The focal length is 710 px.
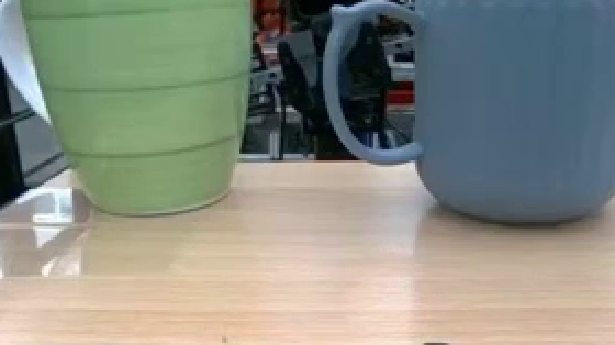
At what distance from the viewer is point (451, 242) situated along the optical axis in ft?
0.832

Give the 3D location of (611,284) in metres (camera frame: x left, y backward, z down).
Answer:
(-0.095, -0.215, 0.035)

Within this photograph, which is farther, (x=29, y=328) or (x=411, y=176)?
(x=411, y=176)

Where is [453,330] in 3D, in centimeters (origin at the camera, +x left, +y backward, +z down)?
(-4.0, -19.1, 4.3)

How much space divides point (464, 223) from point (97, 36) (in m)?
0.152

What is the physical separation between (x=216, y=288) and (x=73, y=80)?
0.345 ft

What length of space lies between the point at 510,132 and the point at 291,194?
0.107 metres

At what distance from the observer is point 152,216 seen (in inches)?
11.60

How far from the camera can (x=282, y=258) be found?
0.806ft

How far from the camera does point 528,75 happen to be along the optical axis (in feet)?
0.786

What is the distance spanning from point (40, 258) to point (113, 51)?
0.256 ft

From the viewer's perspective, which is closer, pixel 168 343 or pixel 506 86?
pixel 168 343

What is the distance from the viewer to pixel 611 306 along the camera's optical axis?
0.200m

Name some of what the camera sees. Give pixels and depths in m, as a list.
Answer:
- green mug (130, 67): 0.268 m
- grey-blue mug (526, 86): 0.241 m

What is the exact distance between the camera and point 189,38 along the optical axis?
273 millimetres

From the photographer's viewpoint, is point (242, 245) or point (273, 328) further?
point (242, 245)

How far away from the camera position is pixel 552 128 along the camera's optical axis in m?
0.243

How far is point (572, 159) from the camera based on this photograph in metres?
0.247
